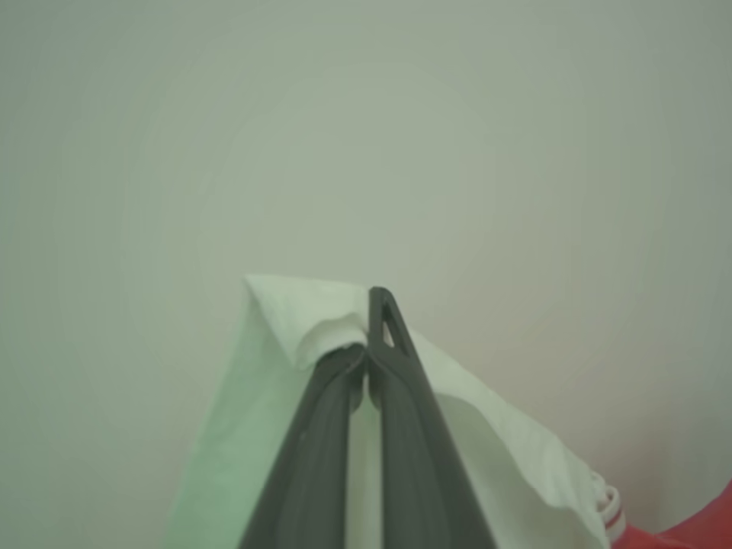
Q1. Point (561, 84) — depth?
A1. Roughly 333 mm.

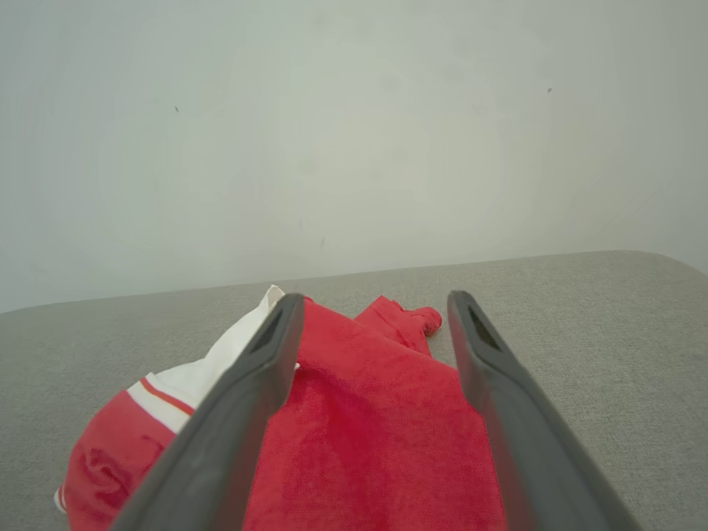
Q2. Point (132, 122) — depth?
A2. Roughly 634 mm.

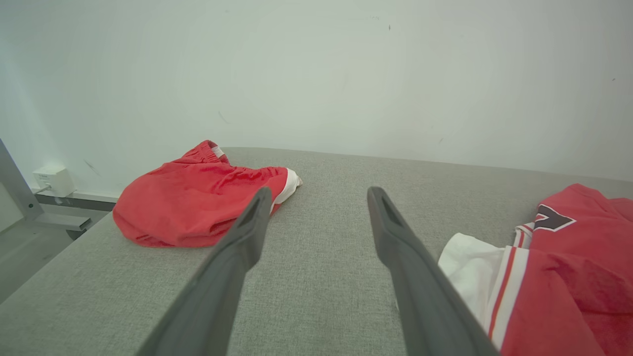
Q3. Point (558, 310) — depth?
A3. Roughly 173 mm.

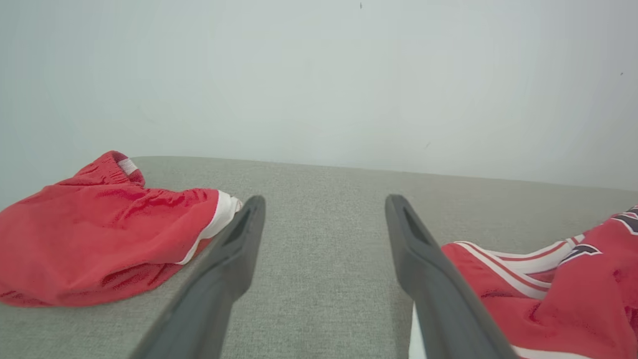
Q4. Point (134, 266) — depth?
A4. Roughly 226 mm.

